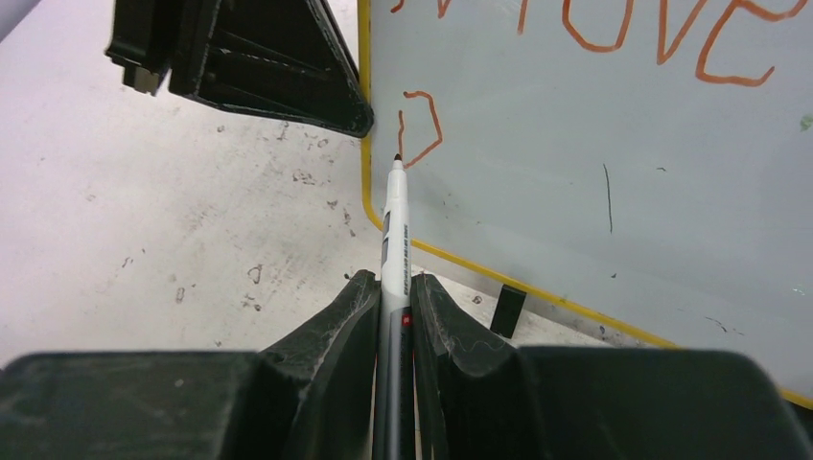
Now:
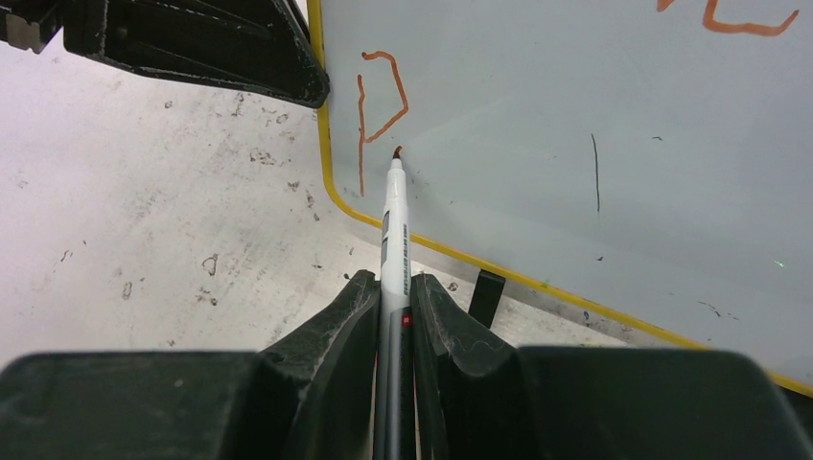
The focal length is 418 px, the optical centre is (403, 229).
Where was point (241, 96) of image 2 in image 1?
[286, 122]
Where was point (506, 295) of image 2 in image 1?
[527, 309]
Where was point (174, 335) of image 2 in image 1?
[221, 337]
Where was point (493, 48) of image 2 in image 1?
[518, 90]
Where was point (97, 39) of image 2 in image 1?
[194, 83]
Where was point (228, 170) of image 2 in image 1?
[273, 188]
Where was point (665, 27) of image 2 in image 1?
[665, 77]
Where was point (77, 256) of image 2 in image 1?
[136, 263]
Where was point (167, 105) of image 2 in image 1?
[219, 129]
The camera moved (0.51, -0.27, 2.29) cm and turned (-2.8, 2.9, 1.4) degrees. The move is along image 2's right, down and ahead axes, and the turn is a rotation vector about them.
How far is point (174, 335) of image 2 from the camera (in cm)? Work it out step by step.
Same point in image 1: (221, 337)
Lens distortion: small
Corrected for the turn = (221, 337) rotated by (2.8, -2.9, -1.4) degrees = (200, 322)
Disparity in x = 200 - 174 = 26 px
Pixels from centre = 200 - 403 = -203 px
Depth = (focal length * move right - pixels from centre * move ahead) / disparity = (418 * 0.51 - (-203) * 2.29) / 26 = (213.18 - (-464.87)) / 26 = 678.05 / 26 = 26.1 cm
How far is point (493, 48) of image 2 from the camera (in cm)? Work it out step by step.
Same point in image 1: (518, 90)
Lens distortion: small
Corrected for the turn = (518, 90) rotated by (2.8, -2.9, -1.4) degrees = (494, 66)
Disparity in y = 66 - 48 = 18 px
Pixels from centre = 66 - 229 = -163 px
Depth = (focal length * move down - pixels from centre * move ahead) / disparity = (418 * (-0.27) - (-163) * 2.29) / 18 = (-112.86 - (-373.27)) / 18 = 260.41 / 18 = 14.5 cm
